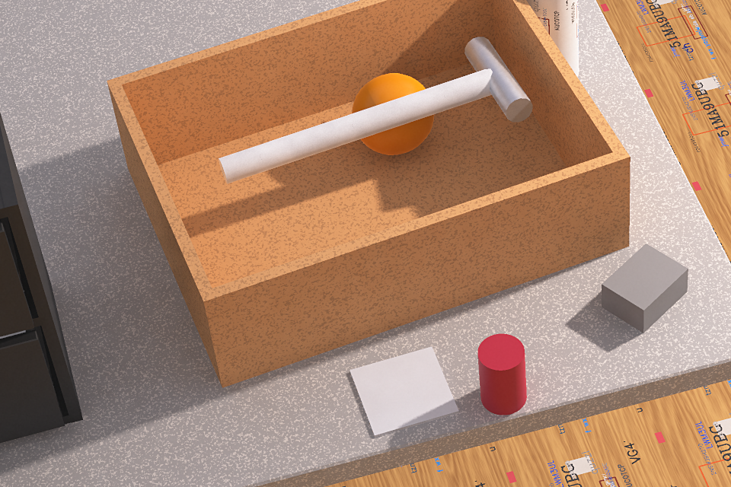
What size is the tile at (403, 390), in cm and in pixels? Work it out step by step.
True size ≈ 7.7 cm
Edge pixels: (361, 403), (445, 379)
Size in pixels = √((445 − 361)² + (403 − 379)²) = 87 px
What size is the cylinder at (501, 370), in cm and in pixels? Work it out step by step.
True size ≈ 7.4 cm
Edge pixels: (499, 334), (505, 415)
Size in pixels = √((505 − 499)² + (415 − 334)²) = 81 px
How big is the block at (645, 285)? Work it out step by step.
True size ≈ 7.2 cm
Edge pixels: (615, 315), (673, 260)
Size in pixels = √((673 − 615)² + (315 − 260)²) = 80 px
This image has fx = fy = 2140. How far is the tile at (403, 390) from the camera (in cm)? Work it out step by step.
Distance = focal length × true size / size in pixels = 2140 × 7.7 / 87 = 189.4 cm
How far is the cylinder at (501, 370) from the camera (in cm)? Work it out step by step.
Distance = focal length × true size / size in pixels = 2140 × 7.4 / 81 = 195.5 cm
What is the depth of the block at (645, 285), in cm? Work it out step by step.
Distance = focal length × true size / size in pixels = 2140 × 7.2 / 80 = 192.6 cm
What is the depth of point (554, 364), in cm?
190.2
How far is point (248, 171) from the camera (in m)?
1.99
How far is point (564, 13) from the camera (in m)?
2.05
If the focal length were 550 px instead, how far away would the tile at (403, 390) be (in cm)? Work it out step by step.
Distance = focal length × true size / size in pixels = 550 × 7.7 / 87 = 48.7 cm
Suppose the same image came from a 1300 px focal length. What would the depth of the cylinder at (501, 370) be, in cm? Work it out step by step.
Distance = focal length × true size / size in pixels = 1300 × 7.4 / 81 = 118.8 cm
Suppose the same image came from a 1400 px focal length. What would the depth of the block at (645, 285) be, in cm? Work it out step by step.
Distance = focal length × true size / size in pixels = 1400 × 7.2 / 80 = 126.0 cm
